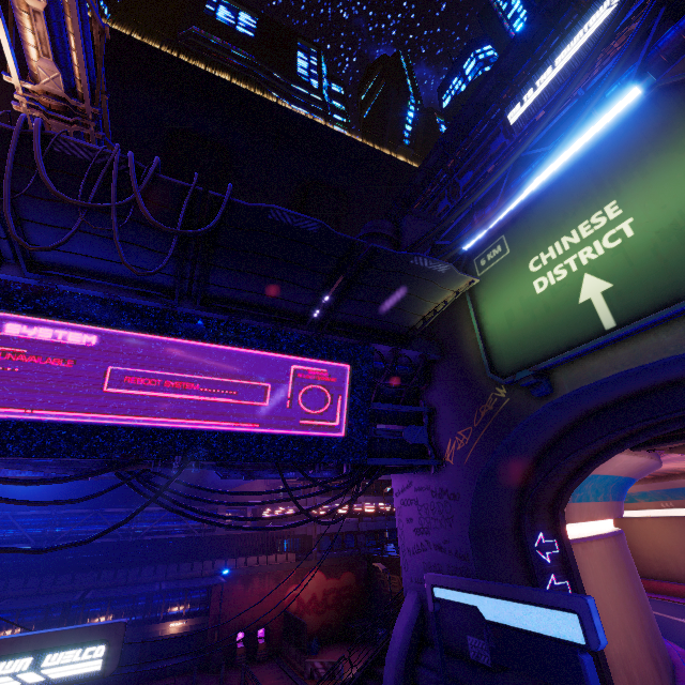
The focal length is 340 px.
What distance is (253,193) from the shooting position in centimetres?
7212

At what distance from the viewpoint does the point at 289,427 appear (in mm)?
11438

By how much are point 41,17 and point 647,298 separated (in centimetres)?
1969

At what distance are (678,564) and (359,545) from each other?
3497 cm

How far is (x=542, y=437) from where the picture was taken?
1224 cm

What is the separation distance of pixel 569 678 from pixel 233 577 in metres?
27.4

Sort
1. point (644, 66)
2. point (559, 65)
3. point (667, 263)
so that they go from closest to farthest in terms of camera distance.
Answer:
1. point (667, 263)
2. point (644, 66)
3. point (559, 65)

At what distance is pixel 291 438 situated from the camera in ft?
37.5

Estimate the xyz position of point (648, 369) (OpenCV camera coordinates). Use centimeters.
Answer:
(783, 70, 877)

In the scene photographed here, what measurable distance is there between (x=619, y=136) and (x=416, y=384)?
10.6 meters

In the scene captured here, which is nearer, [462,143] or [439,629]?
[439,629]

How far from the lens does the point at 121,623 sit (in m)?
7.27

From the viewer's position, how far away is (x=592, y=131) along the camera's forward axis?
31.1 ft

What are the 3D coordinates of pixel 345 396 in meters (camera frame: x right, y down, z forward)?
(0.10, 1.97, 12.48)

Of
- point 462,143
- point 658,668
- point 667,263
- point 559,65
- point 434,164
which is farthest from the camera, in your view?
point 434,164

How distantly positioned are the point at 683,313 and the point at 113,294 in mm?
14508

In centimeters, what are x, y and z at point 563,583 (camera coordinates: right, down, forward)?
(853, 932, 1322)

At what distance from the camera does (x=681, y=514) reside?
37031 millimetres

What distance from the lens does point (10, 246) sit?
8.84 m

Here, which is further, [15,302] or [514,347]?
[514,347]

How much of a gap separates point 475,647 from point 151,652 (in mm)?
25253

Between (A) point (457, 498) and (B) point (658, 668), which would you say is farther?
(B) point (658, 668)

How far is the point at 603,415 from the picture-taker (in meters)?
11.4
